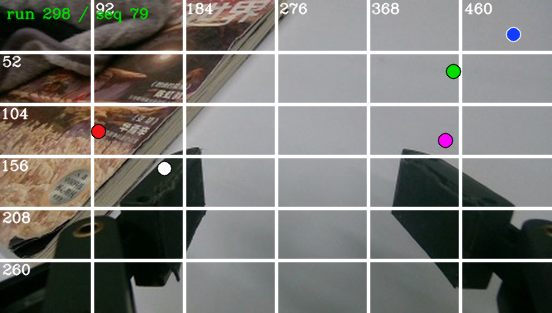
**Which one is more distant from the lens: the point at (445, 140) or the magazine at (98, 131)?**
the magazine at (98, 131)

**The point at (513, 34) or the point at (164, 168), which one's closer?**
the point at (164, 168)

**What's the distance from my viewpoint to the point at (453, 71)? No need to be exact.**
0.18 m

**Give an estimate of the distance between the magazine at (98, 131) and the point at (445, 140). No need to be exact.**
0.20 m

